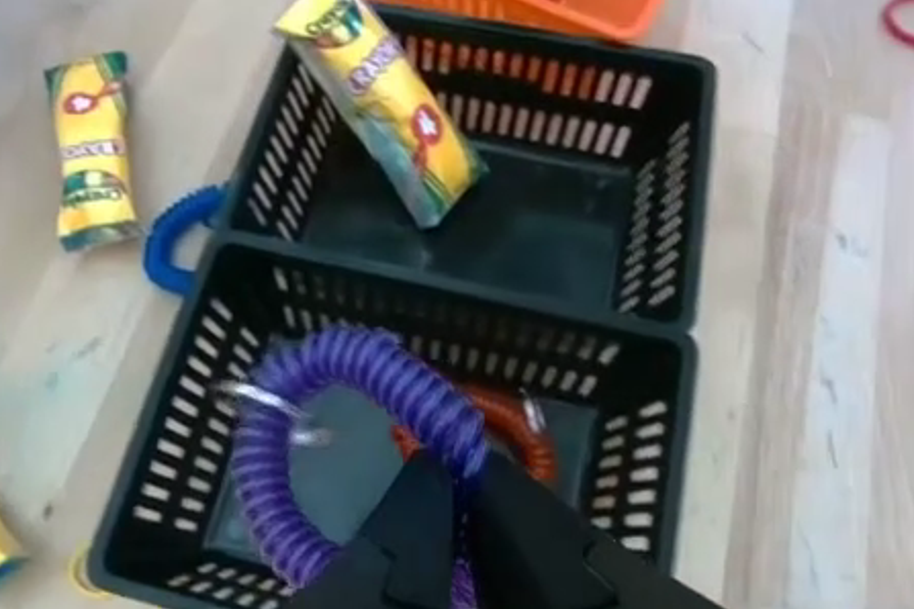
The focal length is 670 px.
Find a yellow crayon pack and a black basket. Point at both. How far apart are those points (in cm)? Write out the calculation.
Yellow crayon pack: at (348, 48), depth ~ 22.9 cm
Black basket: at (583, 115), depth ~ 26.3 cm
Gap in the image plane ~ 9.2 cm
Depth gap = 26.3 - 22.9 = 3.4 cm
Straight-line distance = sqrt(gap in the image plane**2 + depth gap**2) = sqrt(9.2**2 + 3.4**2) = 9.8 cm
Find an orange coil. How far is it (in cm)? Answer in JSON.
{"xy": [501, 409], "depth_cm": 23.5}
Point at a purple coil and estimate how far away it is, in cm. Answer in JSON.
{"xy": [352, 358], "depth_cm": 11.0}
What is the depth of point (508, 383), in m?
0.24
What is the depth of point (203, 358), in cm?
21.3
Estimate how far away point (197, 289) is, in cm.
20.7
